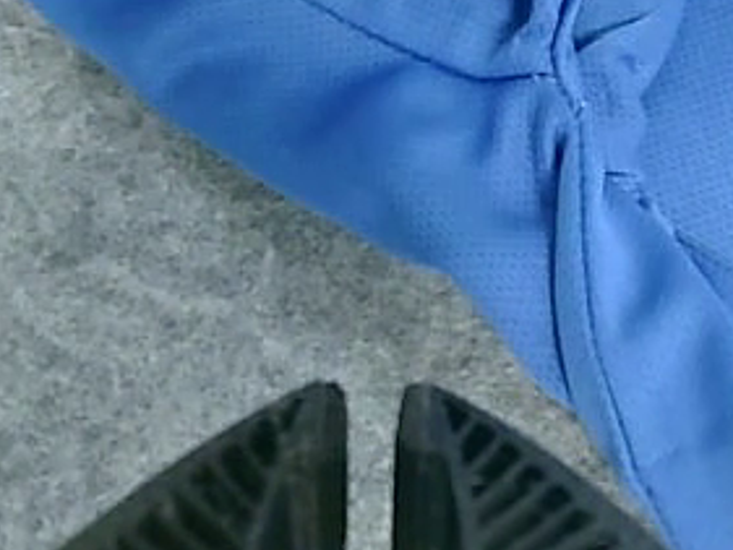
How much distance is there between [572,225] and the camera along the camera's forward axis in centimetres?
16.5

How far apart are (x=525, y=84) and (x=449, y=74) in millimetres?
12

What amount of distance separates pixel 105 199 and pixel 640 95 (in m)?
0.092

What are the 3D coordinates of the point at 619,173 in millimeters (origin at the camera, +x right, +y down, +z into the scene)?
(38, -15, 176)

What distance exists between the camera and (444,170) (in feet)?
0.566

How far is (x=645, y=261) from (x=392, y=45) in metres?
0.050

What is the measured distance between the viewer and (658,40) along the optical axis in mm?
179

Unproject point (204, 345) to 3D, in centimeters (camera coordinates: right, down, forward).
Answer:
(-2.7, 1.1, 20.0)

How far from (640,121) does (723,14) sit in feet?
0.074

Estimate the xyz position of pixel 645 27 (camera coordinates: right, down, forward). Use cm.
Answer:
(4.3, -3.8, 17.8)

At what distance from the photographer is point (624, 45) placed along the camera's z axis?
0.177 meters

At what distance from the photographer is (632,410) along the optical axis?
0.164 m

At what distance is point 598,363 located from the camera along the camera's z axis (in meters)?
0.162

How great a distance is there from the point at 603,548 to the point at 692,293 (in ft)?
0.238

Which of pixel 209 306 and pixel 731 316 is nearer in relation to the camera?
pixel 731 316

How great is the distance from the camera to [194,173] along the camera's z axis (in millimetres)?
206

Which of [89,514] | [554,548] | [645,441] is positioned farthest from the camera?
[89,514]

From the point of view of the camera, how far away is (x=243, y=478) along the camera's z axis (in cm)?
11.5

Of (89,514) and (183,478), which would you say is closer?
(183,478)

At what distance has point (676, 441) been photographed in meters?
0.164

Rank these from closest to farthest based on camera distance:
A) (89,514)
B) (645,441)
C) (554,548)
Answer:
(554,548) < (645,441) < (89,514)
